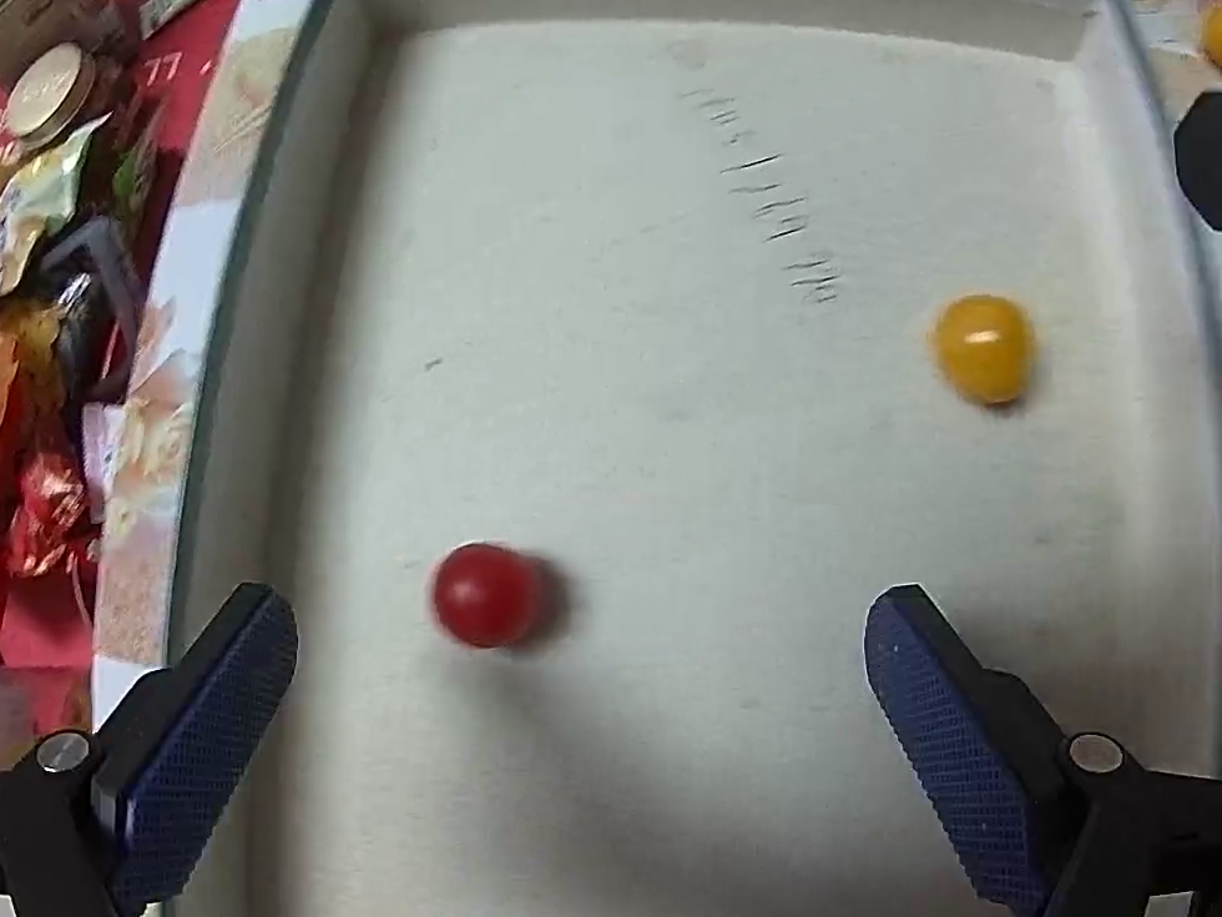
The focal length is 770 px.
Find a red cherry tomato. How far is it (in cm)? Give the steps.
Position in the image: (486, 595)
Edge pixels: (428, 596), (543, 596)
Span in the image = 543 - 428 = 115 px
Physical span: about 2.1 cm
Distance from the camera = focal length * physical span / span in the image = 770 * 2.1 / 115 = 14.1 cm
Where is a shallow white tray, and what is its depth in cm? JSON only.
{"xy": [273, 301], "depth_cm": 16.4}
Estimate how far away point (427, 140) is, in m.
0.19
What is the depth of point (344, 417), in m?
0.17
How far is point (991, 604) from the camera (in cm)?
14.0
